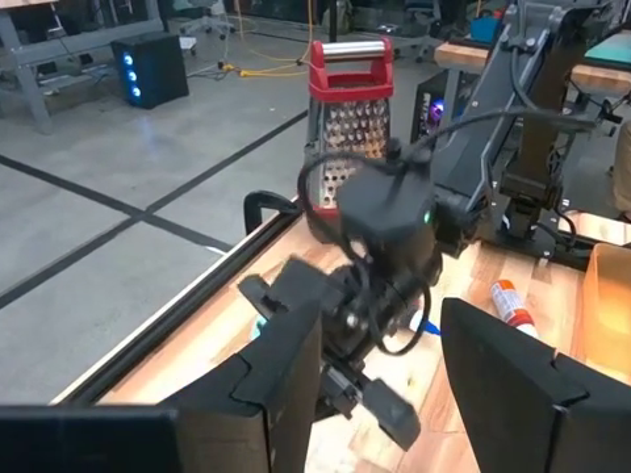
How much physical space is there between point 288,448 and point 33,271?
2.341 meters

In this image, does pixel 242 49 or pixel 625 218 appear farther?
pixel 242 49

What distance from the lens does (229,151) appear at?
3.045m

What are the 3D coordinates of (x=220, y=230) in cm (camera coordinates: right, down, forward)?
(-49.4, -3.0, 226.9)

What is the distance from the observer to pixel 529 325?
53.4 centimetres

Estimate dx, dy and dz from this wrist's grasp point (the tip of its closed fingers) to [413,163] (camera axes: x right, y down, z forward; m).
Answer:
(0.049, -0.070, 0.181)

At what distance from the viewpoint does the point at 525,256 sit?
0.696 m

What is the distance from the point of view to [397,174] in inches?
11.44

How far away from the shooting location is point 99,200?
8.296ft

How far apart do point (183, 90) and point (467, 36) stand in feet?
8.803

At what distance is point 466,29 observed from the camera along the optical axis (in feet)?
7.345

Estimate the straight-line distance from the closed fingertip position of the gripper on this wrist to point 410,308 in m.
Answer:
0.233

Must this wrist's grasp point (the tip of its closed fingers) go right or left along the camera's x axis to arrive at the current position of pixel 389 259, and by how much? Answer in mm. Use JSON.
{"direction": "right", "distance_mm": 34}

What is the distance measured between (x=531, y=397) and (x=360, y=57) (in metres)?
0.597

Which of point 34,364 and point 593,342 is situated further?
point 34,364

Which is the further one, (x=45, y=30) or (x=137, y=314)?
(x=45, y=30)

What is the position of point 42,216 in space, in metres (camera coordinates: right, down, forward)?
(-1.475, -0.110, 2.407)

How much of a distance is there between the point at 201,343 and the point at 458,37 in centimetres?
203.6

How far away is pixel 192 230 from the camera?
2.272m

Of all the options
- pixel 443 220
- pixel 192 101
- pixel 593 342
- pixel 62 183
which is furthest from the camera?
pixel 192 101

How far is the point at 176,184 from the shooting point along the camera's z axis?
2667 mm

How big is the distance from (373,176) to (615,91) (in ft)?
5.888

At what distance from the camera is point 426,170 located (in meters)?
0.287

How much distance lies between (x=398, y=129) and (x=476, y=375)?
318.0cm

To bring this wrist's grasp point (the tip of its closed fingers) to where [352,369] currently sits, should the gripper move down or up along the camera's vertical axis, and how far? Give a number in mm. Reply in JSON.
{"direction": "down", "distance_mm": 77}

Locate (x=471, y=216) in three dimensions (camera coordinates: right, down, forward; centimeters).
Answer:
(12.7, -1.7, 33.8)

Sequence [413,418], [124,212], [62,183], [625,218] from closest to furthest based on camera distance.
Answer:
[413,418] → [625,218] → [124,212] → [62,183]
